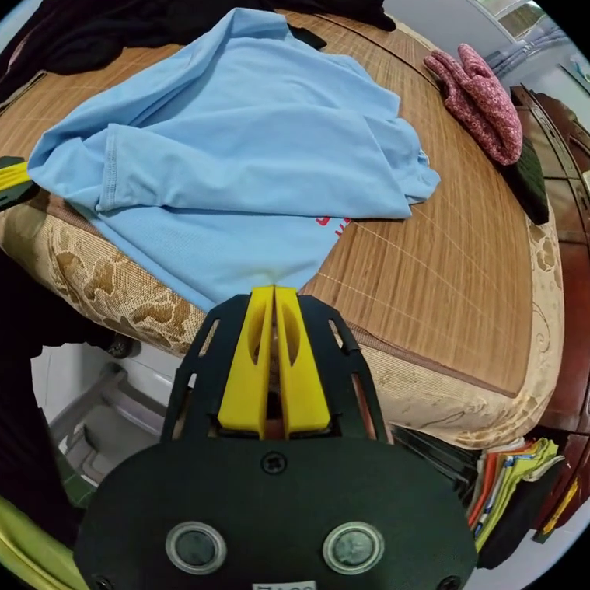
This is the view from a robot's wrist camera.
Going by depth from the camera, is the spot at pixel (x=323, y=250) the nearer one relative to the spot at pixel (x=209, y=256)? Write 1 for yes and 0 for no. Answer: 0
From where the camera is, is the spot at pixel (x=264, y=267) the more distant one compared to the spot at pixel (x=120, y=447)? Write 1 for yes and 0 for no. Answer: 0
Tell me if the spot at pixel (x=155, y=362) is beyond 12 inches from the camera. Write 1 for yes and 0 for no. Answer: 1
